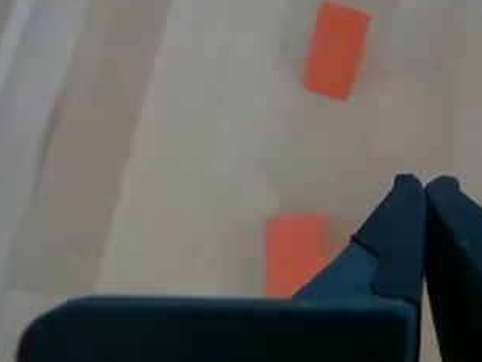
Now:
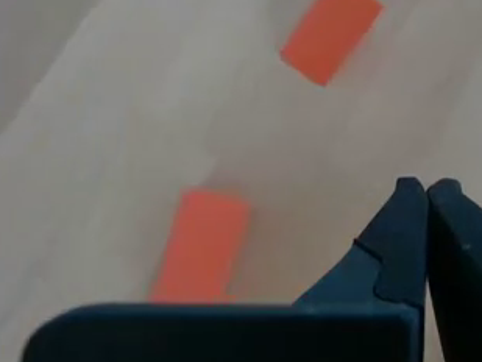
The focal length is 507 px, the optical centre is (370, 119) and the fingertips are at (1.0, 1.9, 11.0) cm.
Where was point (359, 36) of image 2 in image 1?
[360, 48]
